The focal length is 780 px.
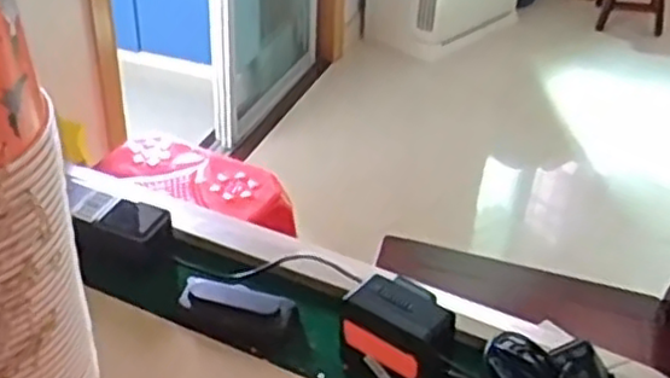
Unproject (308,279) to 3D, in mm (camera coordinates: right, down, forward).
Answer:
(-27, 83, 735)

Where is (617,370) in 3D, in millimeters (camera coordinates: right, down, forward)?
(210, 139, 666)

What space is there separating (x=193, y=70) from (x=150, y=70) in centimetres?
19.8

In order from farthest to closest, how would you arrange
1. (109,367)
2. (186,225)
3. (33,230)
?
(186,225), (109,367), (33,230)

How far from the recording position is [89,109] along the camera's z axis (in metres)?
1.476

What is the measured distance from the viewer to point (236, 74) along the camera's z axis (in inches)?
89.25

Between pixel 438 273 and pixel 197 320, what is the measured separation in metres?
0.655

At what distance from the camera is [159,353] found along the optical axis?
636mm

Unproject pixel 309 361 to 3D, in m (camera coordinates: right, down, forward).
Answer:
(-0.024, 0.146, 0.677)

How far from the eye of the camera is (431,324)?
2.028ft

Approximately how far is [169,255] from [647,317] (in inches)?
30.85

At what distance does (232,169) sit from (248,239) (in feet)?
1.301

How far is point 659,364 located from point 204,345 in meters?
0.789

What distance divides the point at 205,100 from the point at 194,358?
6.392ft

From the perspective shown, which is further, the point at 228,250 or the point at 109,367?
the point at 228,250

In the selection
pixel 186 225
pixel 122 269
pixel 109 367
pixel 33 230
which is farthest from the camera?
pixel 186 225

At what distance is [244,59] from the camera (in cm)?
230.5

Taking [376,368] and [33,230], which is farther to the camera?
[376,368]

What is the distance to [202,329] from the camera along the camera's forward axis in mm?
679

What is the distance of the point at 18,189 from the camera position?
43.7 centimetres

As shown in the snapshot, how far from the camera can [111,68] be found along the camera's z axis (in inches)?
59.01

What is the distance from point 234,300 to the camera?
0.686m
